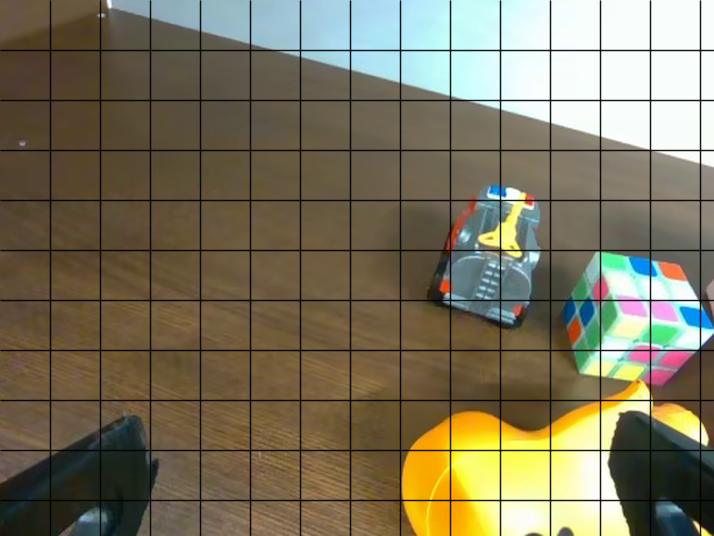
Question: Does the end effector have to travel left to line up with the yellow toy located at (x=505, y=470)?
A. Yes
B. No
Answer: B

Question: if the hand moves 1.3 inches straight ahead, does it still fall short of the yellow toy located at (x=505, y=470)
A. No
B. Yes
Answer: B

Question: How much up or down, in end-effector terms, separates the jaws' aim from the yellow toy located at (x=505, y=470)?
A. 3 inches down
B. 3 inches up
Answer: A

